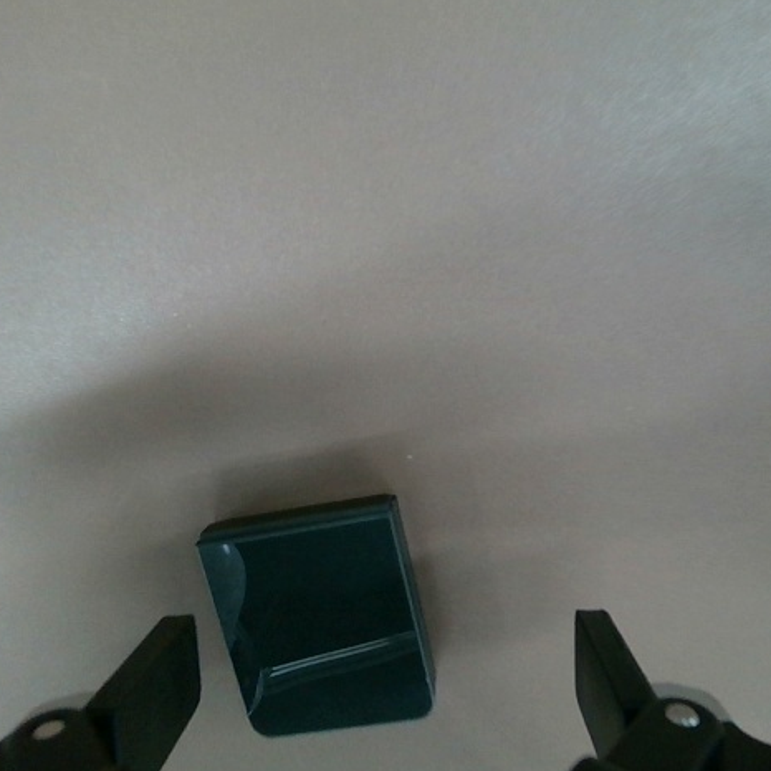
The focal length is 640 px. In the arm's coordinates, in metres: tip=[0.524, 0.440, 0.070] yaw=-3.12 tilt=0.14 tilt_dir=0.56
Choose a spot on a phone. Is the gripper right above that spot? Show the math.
Phone: at (320, 612)
Going straight down, the gripper lands at: (420, 519)
Offset right in the image ≈ -0.034 m
Offset up in the image ≈ -0.028 m
Image right, in the arm's axes = (cos(yaw), sin(yaw)) = (cos(-3.12), sin(-3.12)) = (-1.000, -0.022)
Image up, in the arm's axes = (-sin(yaw), cos(yaw)) = (0.022, -1.000)
Move = offset right × image right + offset up × image up = -0.034 × (-1.000, -0.022) + (-0.028) × (0.022, -1.000) = (0.033, 0.029) m
Target = tip + move = (0.524, 0.440) + (0.033, 0.029) = (0.557, 0.469) m
Distance to move = √(0.033² + 0.029²) = 0.044 m
Lined up (within 0.02 m)? 0.044 ≥ 0.02, so no
